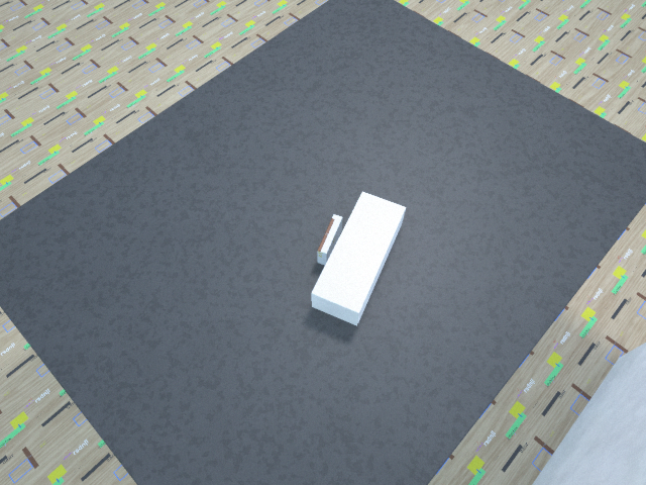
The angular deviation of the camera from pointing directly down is 29°.
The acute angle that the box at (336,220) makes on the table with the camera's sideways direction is 69°.
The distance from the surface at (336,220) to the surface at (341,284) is 113 millimeters.
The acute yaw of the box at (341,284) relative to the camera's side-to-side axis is 66°.
